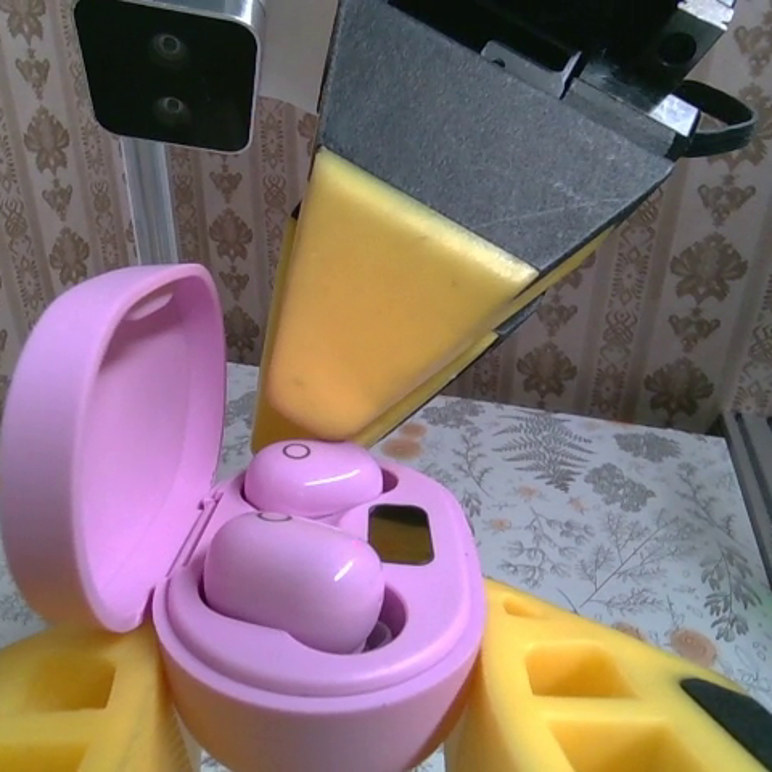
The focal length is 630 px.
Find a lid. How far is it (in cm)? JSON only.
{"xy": [116, 394], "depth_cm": 8.1}
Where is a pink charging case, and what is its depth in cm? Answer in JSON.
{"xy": [113, 510], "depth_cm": 7.8}
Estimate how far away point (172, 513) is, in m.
0.09
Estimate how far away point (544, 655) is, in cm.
6.8
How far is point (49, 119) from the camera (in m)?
0.71
